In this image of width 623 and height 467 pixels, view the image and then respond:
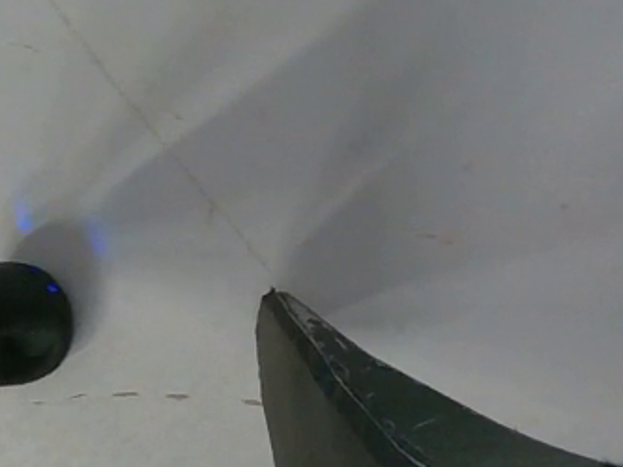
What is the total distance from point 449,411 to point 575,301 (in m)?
0.061

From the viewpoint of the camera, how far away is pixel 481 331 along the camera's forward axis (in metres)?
0.152

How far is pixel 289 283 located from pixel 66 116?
52mm

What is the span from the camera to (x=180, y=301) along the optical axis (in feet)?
0.508

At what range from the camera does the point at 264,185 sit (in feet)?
0.485

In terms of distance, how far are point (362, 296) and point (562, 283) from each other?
3.3 centimetres

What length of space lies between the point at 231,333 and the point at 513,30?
72 mm

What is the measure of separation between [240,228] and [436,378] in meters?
0.044

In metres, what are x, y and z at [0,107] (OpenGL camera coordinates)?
(-0.060, 0.025, -0.148)

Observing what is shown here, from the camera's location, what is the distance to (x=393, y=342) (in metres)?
0.153

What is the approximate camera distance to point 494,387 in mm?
154

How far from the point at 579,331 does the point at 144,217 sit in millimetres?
78

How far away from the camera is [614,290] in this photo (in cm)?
14.8

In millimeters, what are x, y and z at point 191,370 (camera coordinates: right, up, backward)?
(-24, -27, -158)

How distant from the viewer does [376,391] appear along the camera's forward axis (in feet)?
0.327

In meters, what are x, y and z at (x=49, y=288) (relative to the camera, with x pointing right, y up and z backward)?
(-0.052, -0.011, -0.154)

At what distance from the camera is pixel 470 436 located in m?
0.087

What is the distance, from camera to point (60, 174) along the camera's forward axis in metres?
0.150
